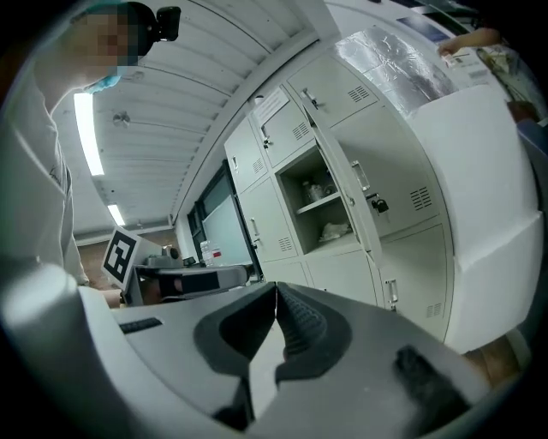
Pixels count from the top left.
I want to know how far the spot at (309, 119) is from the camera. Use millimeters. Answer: ~319 millimetres
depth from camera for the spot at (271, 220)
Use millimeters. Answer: ~677 millimetres
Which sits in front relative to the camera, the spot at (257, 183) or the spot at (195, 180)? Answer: the spot at (257, 183)
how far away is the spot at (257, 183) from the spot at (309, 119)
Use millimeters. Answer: ~452 millimetres
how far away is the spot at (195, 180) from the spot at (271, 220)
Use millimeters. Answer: ~2618 millimetres
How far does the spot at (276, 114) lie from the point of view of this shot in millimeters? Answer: ~582 millimetres
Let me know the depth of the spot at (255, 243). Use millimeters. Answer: ~771 millimetres
